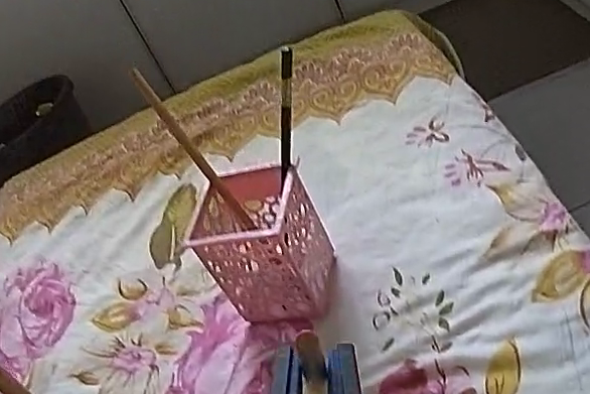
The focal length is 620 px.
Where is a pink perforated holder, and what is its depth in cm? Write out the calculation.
Pixel: (273, 272)
Endpoints: (212, 275), (320, 221)
Size in pixels = √((320 − 212)² + (275 − 221)²) = 121 px
Actual size ≈ 9.1 cm
Distance from the camera = focal length × actual size ÷ size in pixels = 620 × 9.1 ÷ 121 = 46.6 cm
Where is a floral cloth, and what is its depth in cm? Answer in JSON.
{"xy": [485, 318], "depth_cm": 41.4}
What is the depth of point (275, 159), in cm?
63.2
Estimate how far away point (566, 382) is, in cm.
35.5
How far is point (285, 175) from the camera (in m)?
0.45
